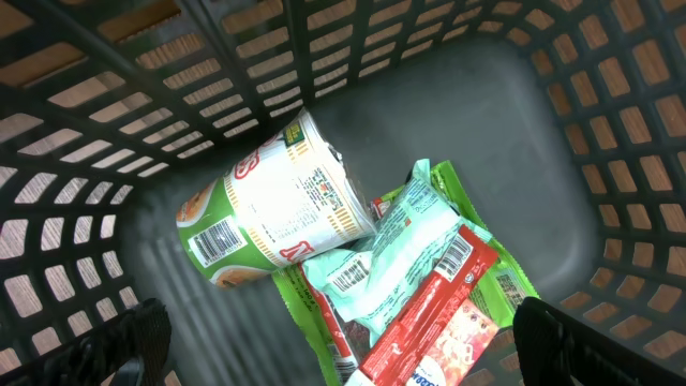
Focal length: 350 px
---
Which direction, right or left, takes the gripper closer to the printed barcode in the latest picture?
left

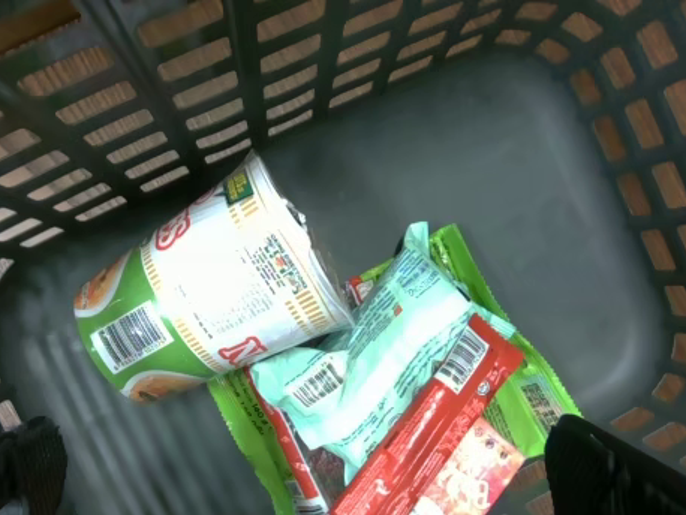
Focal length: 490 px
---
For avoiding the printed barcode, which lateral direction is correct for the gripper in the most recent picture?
right

